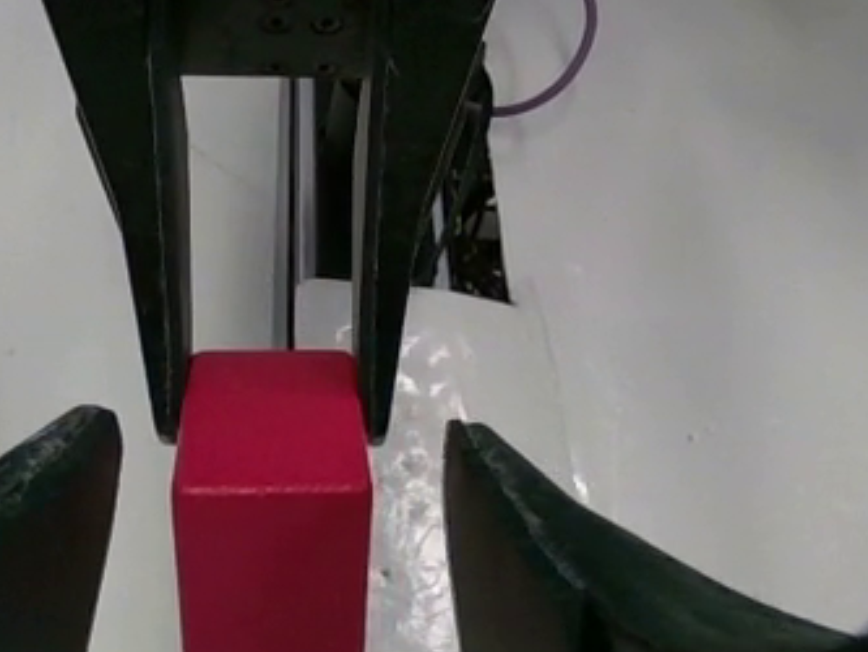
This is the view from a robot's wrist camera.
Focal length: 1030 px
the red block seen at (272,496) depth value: 0.151m
